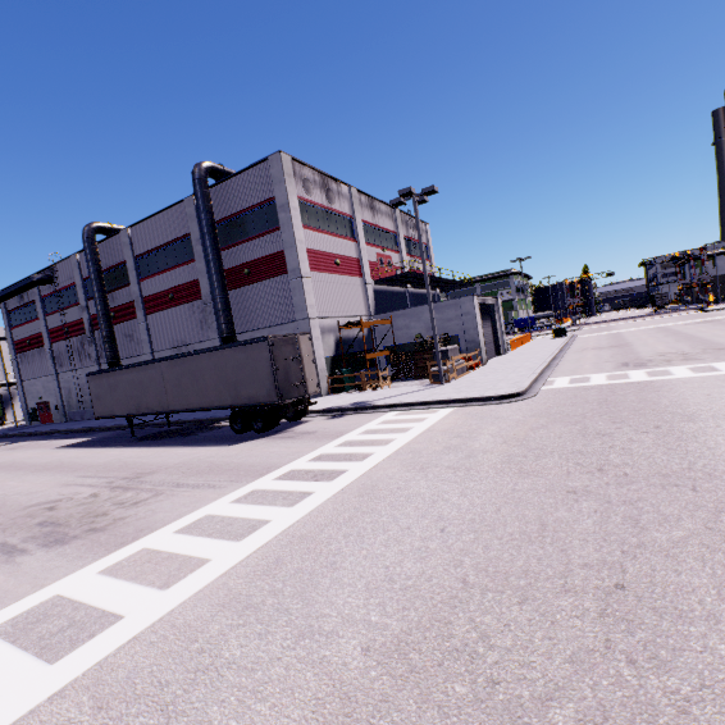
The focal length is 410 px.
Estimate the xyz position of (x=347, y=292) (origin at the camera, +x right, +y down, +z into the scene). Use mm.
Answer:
(-1078, -5042, 29755)

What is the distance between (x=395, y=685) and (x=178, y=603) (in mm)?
3338

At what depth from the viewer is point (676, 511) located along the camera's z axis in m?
5.63

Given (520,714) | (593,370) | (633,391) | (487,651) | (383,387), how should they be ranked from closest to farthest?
(520,714), (487,651), (633,391), (593,370), (383,387)

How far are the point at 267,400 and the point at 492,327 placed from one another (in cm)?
2303

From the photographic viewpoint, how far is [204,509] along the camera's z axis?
9.04m

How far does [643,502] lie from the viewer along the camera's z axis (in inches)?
238

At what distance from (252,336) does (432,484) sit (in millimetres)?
21899

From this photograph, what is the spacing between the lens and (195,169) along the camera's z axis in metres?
26.1

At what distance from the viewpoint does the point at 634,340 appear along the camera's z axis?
31390 millimetres

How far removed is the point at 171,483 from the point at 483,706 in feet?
35.0

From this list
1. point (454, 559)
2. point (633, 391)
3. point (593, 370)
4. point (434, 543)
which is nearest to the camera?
point (454, 559)

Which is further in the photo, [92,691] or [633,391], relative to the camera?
[633,391]

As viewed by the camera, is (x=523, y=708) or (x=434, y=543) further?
(x=434, y=543)

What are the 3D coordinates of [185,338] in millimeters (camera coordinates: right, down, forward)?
(-13456, -1786, 31259)

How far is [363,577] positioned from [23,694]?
3.73 metres

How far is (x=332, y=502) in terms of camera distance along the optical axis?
8.14 m

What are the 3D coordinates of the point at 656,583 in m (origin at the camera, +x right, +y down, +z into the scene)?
(3.12, 2.34, 4.27)

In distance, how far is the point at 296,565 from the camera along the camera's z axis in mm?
5919

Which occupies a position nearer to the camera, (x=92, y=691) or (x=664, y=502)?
(x=92, y=691)

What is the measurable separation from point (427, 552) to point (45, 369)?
5000 centimetres

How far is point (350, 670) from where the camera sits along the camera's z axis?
381 cm

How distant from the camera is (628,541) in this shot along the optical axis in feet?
16.8
